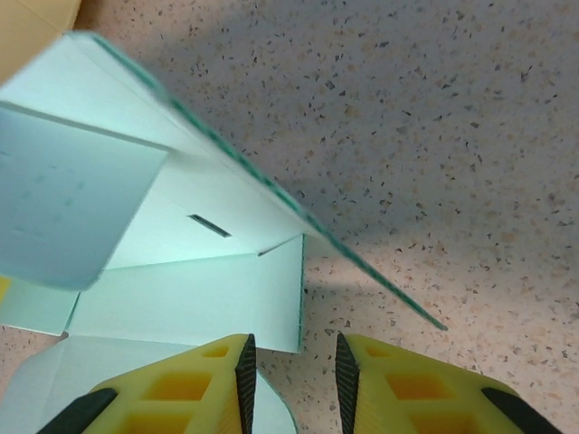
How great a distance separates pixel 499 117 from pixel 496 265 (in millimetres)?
57

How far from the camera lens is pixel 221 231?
0.451 feet

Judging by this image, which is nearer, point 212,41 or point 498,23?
point 498,23

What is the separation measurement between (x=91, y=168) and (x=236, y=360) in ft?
0.191

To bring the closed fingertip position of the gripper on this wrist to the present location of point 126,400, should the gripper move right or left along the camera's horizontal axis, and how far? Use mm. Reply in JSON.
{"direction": "left", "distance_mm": 29}

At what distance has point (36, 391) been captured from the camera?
209 mm

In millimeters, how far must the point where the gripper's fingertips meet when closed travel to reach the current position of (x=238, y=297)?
64

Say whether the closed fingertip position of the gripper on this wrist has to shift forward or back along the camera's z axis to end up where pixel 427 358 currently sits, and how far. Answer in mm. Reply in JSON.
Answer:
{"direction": "back", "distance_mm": 19}

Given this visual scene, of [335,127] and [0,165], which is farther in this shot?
[335,127]

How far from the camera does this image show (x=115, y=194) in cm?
8.8

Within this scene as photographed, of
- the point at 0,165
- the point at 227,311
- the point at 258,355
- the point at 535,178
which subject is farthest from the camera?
the point at 258,355

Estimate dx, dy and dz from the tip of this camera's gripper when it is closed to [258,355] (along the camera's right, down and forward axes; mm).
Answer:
(-18, 34, 85)

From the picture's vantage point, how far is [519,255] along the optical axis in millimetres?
132

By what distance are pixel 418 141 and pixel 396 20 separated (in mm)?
54

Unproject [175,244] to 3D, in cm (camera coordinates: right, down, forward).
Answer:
(-5.1, 1.1, 15.7)

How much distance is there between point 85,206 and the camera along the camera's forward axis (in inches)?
3.34

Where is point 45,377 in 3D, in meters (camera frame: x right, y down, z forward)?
(-0.147, 0.094, 0.210)

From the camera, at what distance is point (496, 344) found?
0.442 feet

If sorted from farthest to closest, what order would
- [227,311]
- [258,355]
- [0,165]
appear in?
[258,355], [227,311], [0,165]

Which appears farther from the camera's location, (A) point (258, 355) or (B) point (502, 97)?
(A) point (258, 355)

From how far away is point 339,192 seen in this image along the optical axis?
0.530 ft

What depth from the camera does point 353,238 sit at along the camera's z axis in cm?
15.8

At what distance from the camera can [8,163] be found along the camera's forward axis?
81mm

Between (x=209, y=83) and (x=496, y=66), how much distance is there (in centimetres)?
13.7

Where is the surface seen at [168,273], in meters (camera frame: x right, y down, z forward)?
(-0.062, 0.027, 0.178)

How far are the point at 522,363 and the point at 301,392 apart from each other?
9.4 centimetres

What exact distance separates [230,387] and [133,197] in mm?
53
